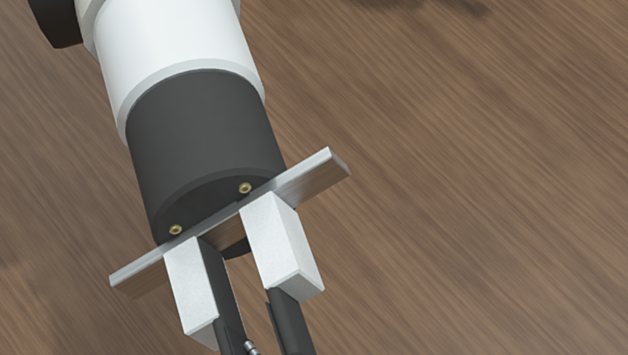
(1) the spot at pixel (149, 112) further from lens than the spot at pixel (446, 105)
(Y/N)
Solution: N
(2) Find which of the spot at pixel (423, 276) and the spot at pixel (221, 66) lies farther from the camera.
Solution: spot at pixel (423, 276)
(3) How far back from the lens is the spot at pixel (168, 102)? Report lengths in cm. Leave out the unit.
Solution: 49.0
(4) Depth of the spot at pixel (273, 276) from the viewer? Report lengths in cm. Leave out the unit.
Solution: 45.1
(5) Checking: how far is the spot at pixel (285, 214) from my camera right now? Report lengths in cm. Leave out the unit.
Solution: 47.0
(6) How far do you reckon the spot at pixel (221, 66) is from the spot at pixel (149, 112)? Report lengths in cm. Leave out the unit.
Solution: 3.7
